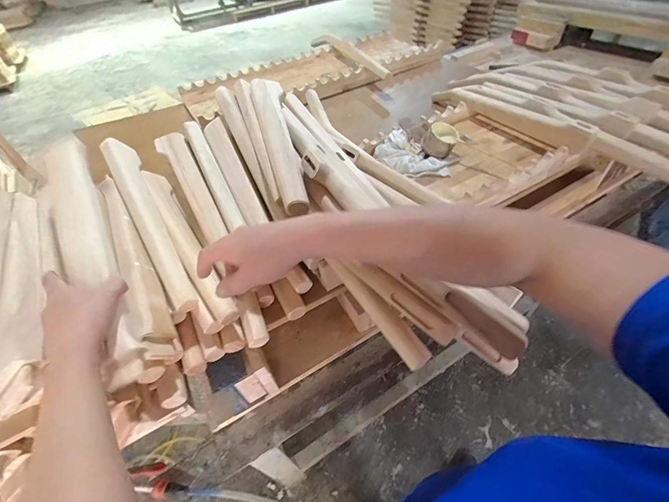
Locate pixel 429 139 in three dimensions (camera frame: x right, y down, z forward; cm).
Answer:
(23.8, -27.9, 79.3)

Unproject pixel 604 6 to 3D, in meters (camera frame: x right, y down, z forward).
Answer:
(1.496, -1.358, 1.751)

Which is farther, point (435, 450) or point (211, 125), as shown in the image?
point (435, 450)

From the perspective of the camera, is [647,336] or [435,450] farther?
[435,450]

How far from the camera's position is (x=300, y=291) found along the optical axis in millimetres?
575

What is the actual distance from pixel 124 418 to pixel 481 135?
1031 millimetres

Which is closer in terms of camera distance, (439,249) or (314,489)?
(439,249)

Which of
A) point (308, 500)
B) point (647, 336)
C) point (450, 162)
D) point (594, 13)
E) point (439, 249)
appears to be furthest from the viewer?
point (594, 13)

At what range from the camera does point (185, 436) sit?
1.308 metres

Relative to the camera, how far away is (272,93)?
65.6 centimetres

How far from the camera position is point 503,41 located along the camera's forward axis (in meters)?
1.810

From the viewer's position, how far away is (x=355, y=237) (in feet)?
0.934

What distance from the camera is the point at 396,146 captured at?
0.852 meters

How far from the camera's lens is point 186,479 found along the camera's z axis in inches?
22.26

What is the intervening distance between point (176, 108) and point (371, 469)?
1.584 meters

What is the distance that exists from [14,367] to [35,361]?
17 mm

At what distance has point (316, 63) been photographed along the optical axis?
1.421 meters

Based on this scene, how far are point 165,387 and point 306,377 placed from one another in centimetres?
28.5

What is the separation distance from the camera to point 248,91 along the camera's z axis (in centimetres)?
68.4

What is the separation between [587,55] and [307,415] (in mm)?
2427

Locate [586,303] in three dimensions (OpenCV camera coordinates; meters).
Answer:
(0.195, 0.041, 0.244)

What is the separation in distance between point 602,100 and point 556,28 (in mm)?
1328

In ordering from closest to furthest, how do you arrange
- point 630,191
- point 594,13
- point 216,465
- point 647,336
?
point 647,336
point 216,465
point 630,191
point 594,13
